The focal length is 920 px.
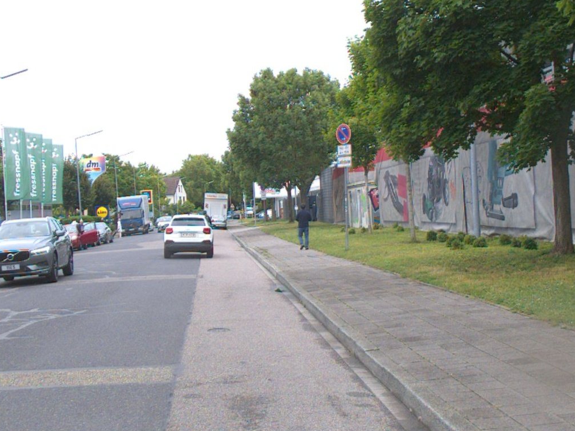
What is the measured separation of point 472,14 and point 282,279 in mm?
7962

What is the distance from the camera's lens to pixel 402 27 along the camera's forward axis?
1663 cm

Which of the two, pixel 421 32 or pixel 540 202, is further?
pixel 540 202

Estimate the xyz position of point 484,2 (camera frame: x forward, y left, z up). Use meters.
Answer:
(15.80, -3.40, 3.49)

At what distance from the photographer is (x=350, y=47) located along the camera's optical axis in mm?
29906

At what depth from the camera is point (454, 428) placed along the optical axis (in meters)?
6.14

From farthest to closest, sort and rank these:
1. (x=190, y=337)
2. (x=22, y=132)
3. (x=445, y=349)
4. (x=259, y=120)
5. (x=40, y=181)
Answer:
(x=259, y=120) → (x=40, y=181) → (x=22, y=132) → (x=190, y=337) → (x=445, y=349)

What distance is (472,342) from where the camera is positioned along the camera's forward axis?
929 cm

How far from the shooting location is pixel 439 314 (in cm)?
1154

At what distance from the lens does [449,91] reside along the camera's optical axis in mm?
17763

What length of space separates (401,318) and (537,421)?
225 inches

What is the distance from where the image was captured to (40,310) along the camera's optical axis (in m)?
15.5

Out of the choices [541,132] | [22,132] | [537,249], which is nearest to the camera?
[541,132]

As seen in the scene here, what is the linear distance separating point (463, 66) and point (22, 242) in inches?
466

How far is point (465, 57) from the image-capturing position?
629 inches

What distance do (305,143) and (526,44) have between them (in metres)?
44.1

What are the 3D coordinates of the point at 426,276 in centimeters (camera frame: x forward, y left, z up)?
(1688, -256, -107)

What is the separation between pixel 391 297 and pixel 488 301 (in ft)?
6.59

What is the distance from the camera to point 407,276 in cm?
1785

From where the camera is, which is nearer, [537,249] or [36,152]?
[537,249]

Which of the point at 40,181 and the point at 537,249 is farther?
the point at 40,181

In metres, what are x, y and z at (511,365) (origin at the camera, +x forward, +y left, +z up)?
(7.97, -1.95, -1.25)

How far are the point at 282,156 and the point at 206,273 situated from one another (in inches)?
1376
